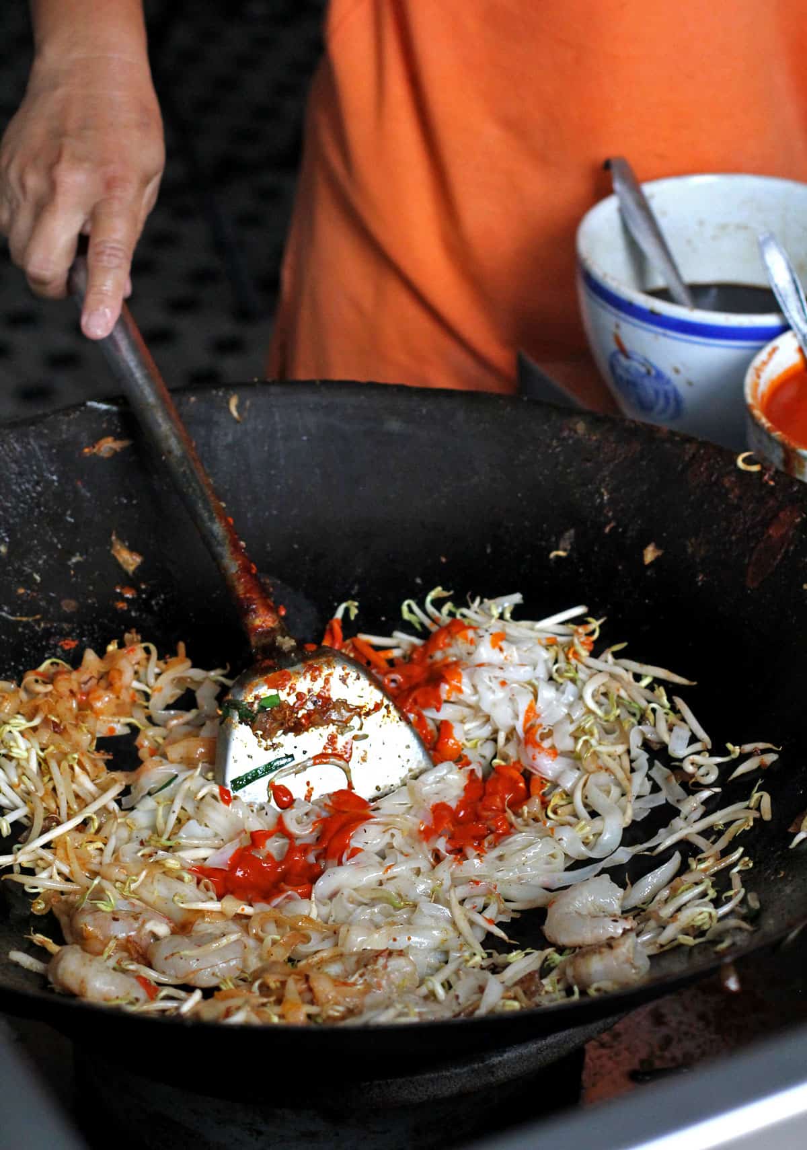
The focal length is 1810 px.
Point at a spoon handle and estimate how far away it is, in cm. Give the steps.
Pixel: (186, 471)
Opposite edges: (79, 257), (272, 646)
Size in pixels = √((272 - 79)² + (646 - 257)²) = 434 px
True size ≈ 22.6 cm
Distance = focal length · true size / size in pixels = 1810 · 22.6 / 434 = 94.3 cm
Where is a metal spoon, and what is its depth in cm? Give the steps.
Pixel: (286, 681)
Opposite edges: (74, 262), (364, 796)
Size in pixels = √((364 - 74)² + (796 - 262)²) = 608 px
True size ≈ 31.3 cm
Distance = focal length · true size / size in pixels = 1810 · 31.3 / 608 = 93.2 cm
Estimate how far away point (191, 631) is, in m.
1.010
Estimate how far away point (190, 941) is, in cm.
83.9
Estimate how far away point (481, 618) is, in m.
0.997
